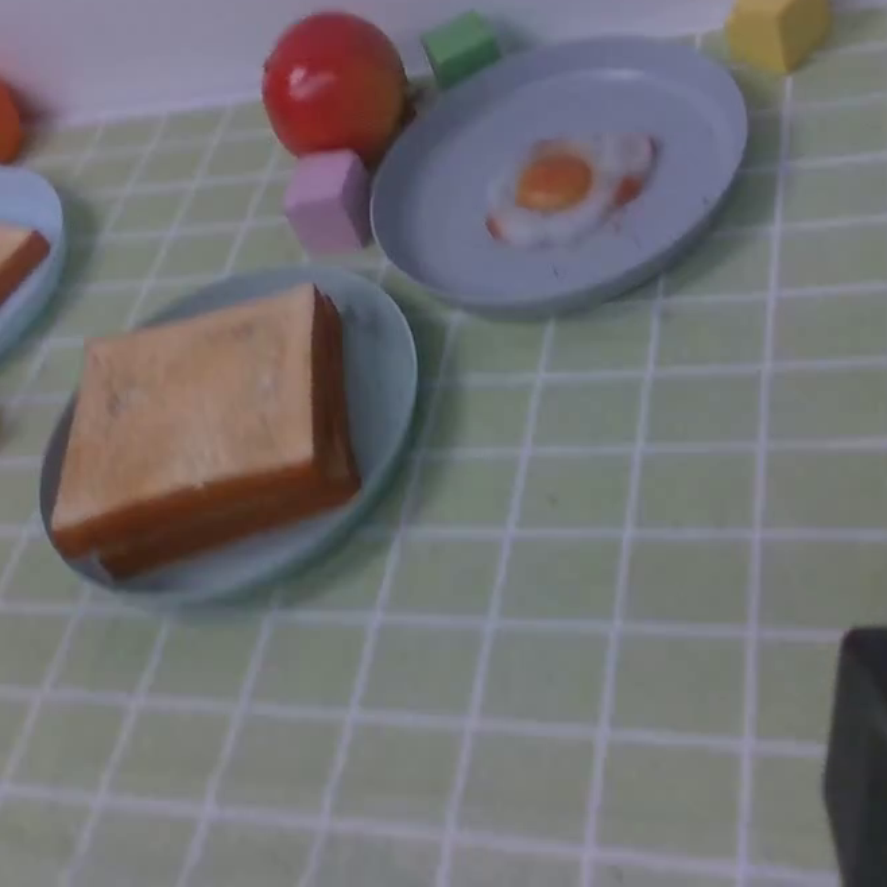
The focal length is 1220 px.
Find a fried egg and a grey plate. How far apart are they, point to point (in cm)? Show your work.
Fried egg: pixel (577, 177), depth ≈ 59.2 cm
Grey plate: pixel (596, 86), depth ≈ 64.0 cm
Gap in the image plane ≈ 5.9 cm
Depth gap = 64.0 − 59.2 = 4.8 cm
Distance = √(gap in the image plane² + depth gap²) = √(5.9² + 4.8²) = 7.6 cm
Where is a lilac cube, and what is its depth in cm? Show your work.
Location: (332, 181)
Edges: (285, 203), (367, 203)
Apparent size = 367 − 285 = 82 px
Actual size ≈ 4.2 cm
Depth = focal length × actual size / apparent size = 1220 × 4.2 / 82 = 62.5 cm
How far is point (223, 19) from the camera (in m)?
0.731
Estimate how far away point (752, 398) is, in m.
0.487
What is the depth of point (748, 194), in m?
0.561
